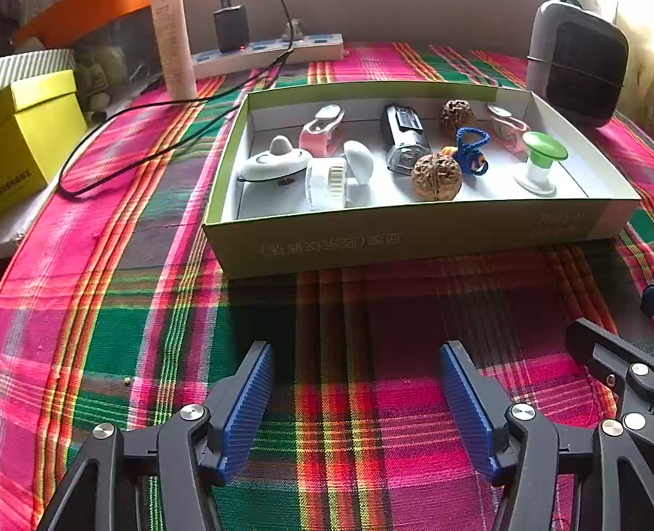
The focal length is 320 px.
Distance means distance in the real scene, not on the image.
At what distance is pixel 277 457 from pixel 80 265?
17.1 centimetres

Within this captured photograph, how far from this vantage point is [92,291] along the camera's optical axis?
0.503ft

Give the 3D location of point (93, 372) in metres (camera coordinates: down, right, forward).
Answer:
(0.052, -0.116, 0.123)

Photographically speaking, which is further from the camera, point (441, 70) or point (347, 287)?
point (441, 70)

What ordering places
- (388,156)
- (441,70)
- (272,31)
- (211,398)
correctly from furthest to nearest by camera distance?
(272,31) > (441,70) > (388,156) > (211,398)

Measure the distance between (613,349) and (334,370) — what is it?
0.111 metres

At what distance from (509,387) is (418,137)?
0.147m

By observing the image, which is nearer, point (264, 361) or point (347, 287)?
point (264, 361)

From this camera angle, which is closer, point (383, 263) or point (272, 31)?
point (383, 263)

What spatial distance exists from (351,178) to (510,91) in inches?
6.59

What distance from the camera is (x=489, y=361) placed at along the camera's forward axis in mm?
116

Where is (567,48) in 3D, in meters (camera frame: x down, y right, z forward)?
(-0.211, 0.224, 0.192)

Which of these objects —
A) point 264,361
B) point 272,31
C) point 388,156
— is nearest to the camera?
point 264,361

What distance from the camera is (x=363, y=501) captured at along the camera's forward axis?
0.089 metres

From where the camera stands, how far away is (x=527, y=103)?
0.218 metres

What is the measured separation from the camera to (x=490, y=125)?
0.227m

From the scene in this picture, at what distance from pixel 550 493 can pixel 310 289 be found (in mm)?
120

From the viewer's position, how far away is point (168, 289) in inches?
5.93

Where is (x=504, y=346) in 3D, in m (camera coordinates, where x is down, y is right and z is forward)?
(0.035, 0.074, 0.119)

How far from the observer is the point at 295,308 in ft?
0.456

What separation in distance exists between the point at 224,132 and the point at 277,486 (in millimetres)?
252

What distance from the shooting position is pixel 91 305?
148 millimetres

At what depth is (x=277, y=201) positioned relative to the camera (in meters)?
0.180
